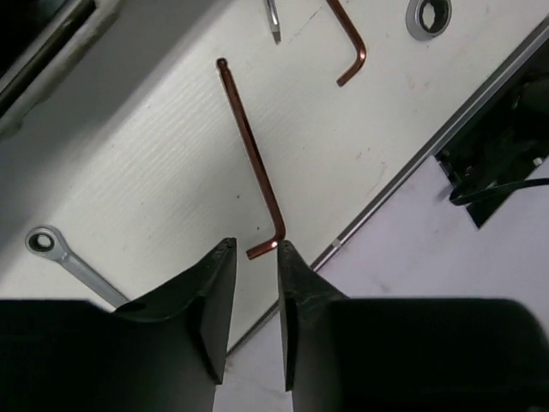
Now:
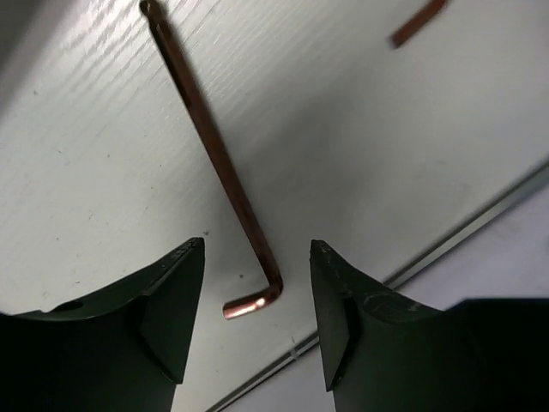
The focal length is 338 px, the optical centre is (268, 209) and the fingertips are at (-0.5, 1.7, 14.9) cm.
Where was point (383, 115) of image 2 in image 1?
[336, 124]
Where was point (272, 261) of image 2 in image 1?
[278, 214]
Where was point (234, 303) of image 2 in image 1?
[254, 249]
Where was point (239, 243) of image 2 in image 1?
[258, 202]
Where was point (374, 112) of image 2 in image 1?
[331, 122]
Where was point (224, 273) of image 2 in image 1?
[247, 226]
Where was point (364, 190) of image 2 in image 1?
[329, 167]
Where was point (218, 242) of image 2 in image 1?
[245, 203]
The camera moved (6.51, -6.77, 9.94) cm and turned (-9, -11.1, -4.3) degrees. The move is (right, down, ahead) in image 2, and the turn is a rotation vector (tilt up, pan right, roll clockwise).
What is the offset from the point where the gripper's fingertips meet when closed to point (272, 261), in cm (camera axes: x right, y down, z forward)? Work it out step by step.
In image 1: (278, 214)
Lens distortion: small
With the camera's turn undone = (278, 214) rotated by (9, 11.1, 4.3) degrees = (347, 163)
Shift in y = 163 - 261 = -98 px
Pixels from centre = 163 - 209 = -46 px
Depth = (focal length * move down - pixels from centre * move ahead) / shift = (338 * (-6.77) - (-46) * 9.94) / (-98) = (-2288.26 - (-457.24)) / (-98) = -1831.02 / (-98) = 18.7 cm
Right of the camera = (x - centre x) * depth / focal length = (272 - 268) * 18.7 / 338 = 0.2 cm
Down from the camera = (y - centre y) * depth / focal length = (261 - 209) * 18.7 / 338 = 2.9 cm
From the fingertips = (right, down, depth) - fingertips = (0.2, 2.9, 18.7) - (-0.5, 1.7, 14.9) = (0.7, 1.2, 3.8) cm
Is that point where the fingertips would close? no
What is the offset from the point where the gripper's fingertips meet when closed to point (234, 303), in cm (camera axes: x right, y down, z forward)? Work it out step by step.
In image 1: (254, 249)
Lens distortion: small
With the camera's turn undone = (254, 249) rotated by (9, 11.1, 4.3) degrees = (319, 197)
Shift in y = 197 - 303 = -106 px
Pixels from centre = 197 - 209 = -12 px
Depth = (focal length * move down - pixels from centre * move ahead) / shift = (338 * (-6.77) - (-12) * 9.94) / (-106) = (-2288.26 - (-119.28)) / (-106) = -2168.98 / (-106) = 20.5 cm
Right of the camera = (x - centre x) * depth / focal length = (234 - 268) * 20.5 / 338 = -2.1 cm
Down from the camera = (y - centre y) * depth / focal length = (303 - 209) * 20.5 / 338 = 5.7 cm
From the fingertips = (right, down, depth) - fingertips = (-2.1, 5.7, 20.5) - (-0.5, 1.7, 14.9) = (-1.6, 4.0, 5.6) cm
Is that point where the fingertips would close? no
